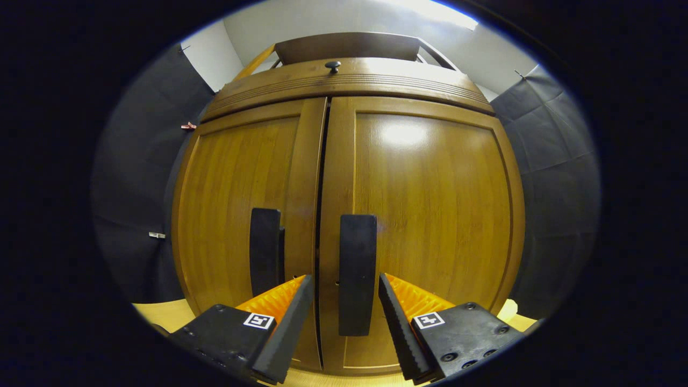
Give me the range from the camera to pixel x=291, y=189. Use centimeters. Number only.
18.4
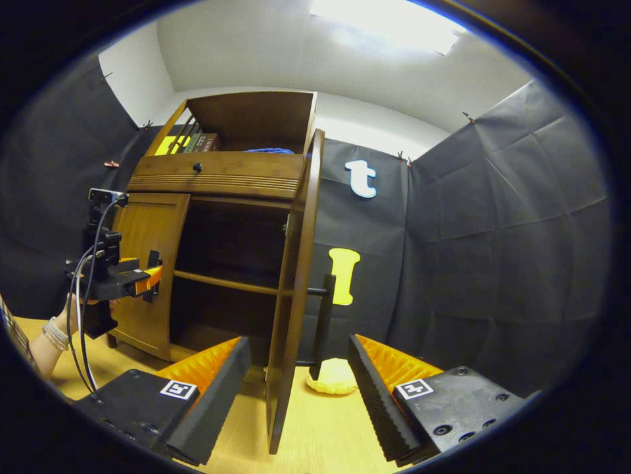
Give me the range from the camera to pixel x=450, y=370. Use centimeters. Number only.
6.5
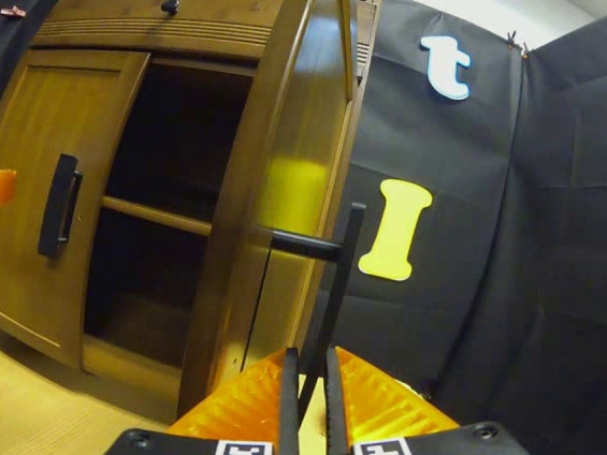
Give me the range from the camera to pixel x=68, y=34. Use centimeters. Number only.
37.4
